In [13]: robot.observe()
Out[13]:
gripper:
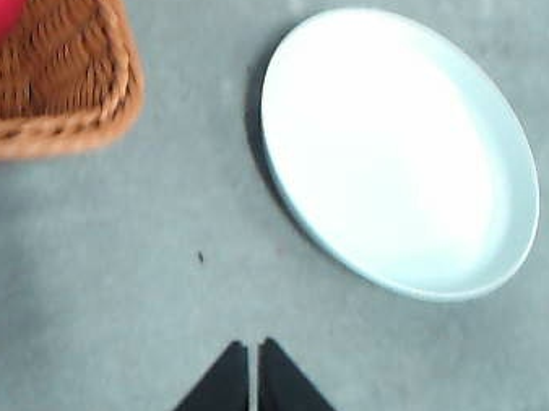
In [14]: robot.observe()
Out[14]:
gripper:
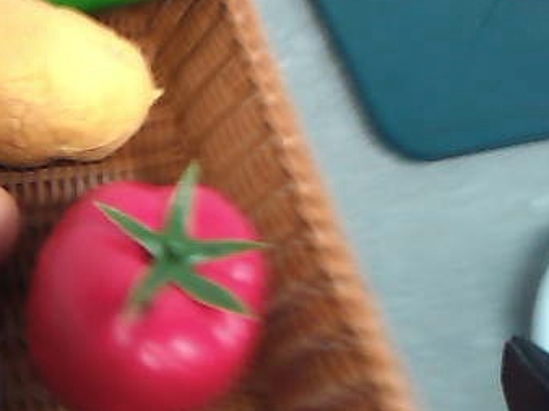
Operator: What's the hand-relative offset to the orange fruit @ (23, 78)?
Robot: Left 3.3 inches; up 0.5 inches; forward 6.2 inches.
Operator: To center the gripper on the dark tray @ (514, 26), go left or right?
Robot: Right.
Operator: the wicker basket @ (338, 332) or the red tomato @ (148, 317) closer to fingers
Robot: The red tomato.
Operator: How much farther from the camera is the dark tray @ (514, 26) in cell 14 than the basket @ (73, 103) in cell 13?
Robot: 4.6 inches.
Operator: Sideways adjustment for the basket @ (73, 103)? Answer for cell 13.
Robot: Left 3.1 inches.
